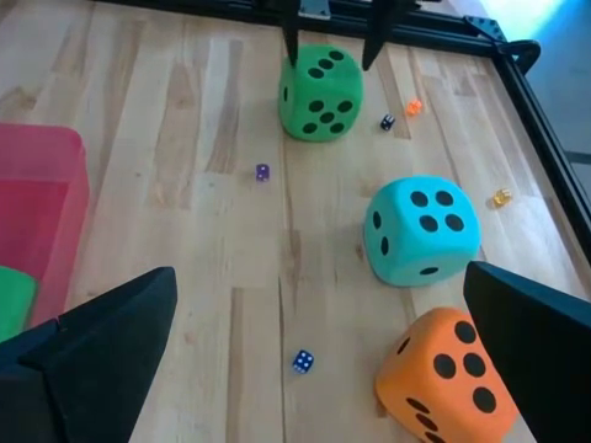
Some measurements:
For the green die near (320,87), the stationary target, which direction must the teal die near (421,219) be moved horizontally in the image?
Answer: left
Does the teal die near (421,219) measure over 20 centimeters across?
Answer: no
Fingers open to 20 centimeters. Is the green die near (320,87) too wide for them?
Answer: no
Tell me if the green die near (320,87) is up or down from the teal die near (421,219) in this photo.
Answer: up
